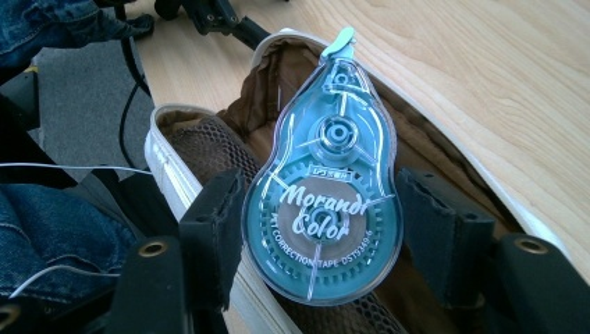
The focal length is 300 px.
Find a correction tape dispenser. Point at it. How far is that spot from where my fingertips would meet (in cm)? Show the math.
Where the fingertips would meet: at (318, 184), depth ≈ 11.2 cm
Correction tape dispenser: at (323, 174), depth ≈ 8.4 cm
Forward = object depth - fingertip depth = 8.4 - 11.2 = -2.8 cm
Right of the fingertips ≈ -0.1 cm
Down from the fingertips ≈ -0.4 cm
Total distance = sqrt(forward^2 + right^2 + down^2) = sqrt((-2.8)^2 + (-0.1)^2 + (-0.4)^2) = 2.8 cm
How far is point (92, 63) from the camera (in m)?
1.360
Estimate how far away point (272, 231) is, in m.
0.084
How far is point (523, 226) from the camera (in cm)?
10.3
